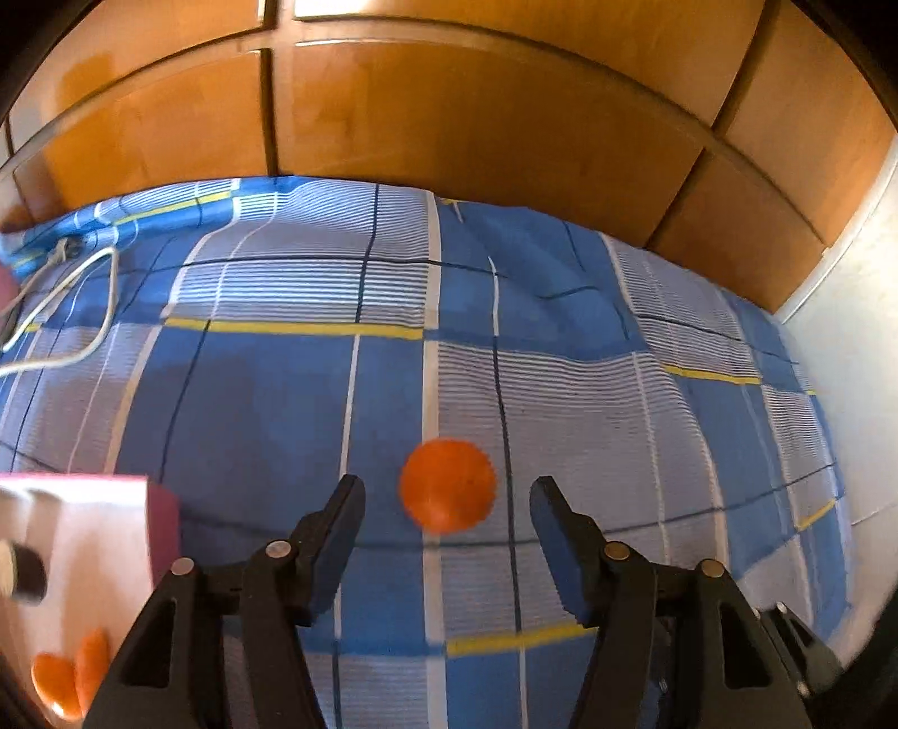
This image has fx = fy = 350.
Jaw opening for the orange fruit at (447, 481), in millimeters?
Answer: 38
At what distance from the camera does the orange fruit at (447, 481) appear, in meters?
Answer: 0.124
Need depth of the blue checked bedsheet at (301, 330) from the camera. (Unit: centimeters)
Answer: 17.7
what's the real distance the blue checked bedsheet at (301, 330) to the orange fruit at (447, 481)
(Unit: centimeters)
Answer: 11.7
